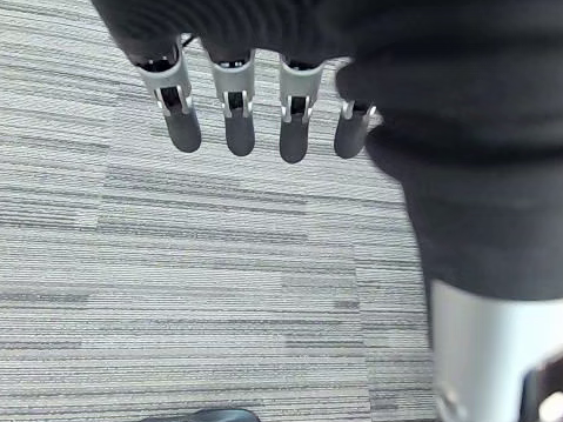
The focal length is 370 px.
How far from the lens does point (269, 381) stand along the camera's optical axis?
0.56 meters

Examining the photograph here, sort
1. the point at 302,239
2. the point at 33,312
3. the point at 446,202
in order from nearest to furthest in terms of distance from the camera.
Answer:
the point at 446,202, the point at 33,312, the point at 302,239

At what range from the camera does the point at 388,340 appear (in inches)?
24.85

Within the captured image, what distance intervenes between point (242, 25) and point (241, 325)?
1.756 feet

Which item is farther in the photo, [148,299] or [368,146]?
[148,299]

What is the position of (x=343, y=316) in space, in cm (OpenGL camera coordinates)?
(10.3, -17.9, -61.5)

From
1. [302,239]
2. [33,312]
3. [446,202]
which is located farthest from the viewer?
[302,239]

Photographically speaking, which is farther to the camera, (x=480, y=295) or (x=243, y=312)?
(x=243, y=312)

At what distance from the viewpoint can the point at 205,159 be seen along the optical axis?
1.981 ft

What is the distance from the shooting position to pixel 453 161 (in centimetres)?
6.1

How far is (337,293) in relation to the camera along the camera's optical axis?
62.2 centimetres

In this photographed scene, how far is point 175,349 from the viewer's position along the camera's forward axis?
0.53 meters

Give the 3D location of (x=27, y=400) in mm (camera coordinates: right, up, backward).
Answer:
(-345, -257, -459)

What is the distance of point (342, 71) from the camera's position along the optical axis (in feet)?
0.24

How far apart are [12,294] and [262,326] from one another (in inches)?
14.36

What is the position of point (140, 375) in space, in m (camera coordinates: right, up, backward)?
(-0.205, -0.240, -0.506)

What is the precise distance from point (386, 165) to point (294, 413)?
0.58 m

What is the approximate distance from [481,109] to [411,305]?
661 mm

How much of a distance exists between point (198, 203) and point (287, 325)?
0.798 feet

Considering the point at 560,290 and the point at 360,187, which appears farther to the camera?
the point at 360,187

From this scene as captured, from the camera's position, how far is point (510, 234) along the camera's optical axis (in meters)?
0.06

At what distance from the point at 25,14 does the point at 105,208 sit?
36.7 centimetres

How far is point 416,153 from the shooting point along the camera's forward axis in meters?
0.07
